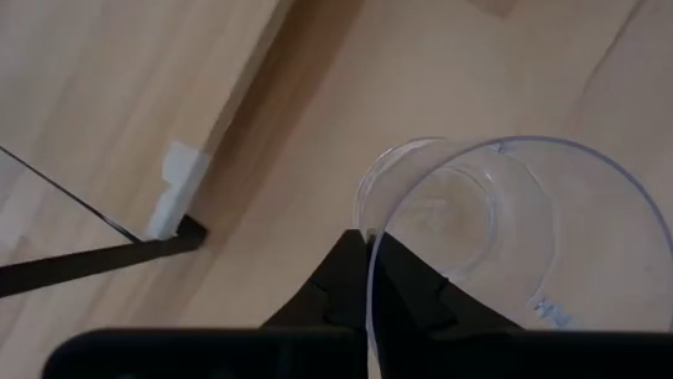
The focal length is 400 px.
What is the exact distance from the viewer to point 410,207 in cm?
19.2

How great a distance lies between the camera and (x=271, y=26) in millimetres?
164

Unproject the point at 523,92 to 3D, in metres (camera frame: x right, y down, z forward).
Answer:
(0.091, -0.047, 0.194)

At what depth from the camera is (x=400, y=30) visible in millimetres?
204

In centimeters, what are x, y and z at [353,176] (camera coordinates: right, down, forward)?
(0.8, -0.7, 20.4)

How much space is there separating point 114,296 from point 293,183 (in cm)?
12.4

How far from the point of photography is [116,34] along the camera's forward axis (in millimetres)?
164

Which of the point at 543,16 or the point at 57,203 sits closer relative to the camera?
the point at 543,16

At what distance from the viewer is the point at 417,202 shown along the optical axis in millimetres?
192

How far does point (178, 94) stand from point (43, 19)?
7.4cm

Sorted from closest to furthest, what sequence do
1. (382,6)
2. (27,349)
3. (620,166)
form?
(620,166) → (382,6) → (27,349)

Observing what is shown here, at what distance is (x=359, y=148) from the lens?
0.669 feet

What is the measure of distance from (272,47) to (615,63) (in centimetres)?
16.9

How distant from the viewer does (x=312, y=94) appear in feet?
0.693

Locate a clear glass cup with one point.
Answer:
(523,235)

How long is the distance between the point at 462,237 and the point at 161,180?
135 millimetres

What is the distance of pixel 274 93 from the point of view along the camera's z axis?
214 millimetres

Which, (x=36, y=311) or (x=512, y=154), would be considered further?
(x=36, y=311)
